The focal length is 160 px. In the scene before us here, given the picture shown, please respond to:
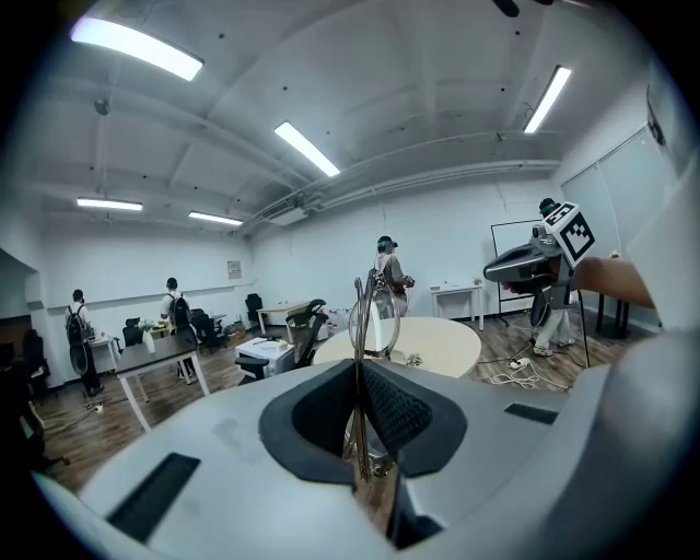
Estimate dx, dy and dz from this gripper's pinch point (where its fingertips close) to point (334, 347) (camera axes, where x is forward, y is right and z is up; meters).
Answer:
(0.918, -0.131, -0.385)

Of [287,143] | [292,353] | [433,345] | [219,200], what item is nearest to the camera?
[433,345]

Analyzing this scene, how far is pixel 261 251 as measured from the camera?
474.2cm

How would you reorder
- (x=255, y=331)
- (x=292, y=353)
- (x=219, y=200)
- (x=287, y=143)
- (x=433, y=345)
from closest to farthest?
(x=433, y=345) → (x=292, y=353) → (x=287, y=143) → (x=219, y=200) → (x=255, y=331)

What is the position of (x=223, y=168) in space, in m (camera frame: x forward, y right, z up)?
(2.169, -2.313, 1.992)

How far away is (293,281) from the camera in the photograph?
429.1 cm

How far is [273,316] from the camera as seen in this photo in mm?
4648

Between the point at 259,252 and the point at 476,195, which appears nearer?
the point at 476,195

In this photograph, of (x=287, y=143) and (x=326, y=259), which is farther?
(x=326, y=259)

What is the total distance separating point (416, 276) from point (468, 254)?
3.570ft

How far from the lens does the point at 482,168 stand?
2.082 meters

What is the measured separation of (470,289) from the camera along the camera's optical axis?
2.312 meters

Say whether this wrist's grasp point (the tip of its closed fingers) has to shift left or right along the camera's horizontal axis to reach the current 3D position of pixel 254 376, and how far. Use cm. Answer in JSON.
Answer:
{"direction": "left", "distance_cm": 81.7}

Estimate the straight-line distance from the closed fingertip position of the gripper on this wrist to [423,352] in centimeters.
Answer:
83.7

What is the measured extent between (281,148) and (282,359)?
3179mm

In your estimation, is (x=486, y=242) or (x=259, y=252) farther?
(x=259, y=252)

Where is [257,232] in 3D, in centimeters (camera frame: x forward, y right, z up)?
(479.7, -308.0, 154.1)

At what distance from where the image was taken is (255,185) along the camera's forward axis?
293.8 cm

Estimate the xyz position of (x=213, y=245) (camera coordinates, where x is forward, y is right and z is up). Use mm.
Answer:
(3728, -3847, 956)

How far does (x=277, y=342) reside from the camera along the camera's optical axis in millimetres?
1404

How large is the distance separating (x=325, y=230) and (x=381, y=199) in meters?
1.463

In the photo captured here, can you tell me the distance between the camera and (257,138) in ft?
6.200

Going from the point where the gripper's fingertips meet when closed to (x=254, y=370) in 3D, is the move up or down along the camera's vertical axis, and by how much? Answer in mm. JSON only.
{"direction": "down", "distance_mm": 584}

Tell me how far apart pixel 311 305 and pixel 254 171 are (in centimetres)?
304.9

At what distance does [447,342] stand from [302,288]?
12.587 ft

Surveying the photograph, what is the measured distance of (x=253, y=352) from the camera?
3.783 ft

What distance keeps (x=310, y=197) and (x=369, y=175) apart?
53.02 inches
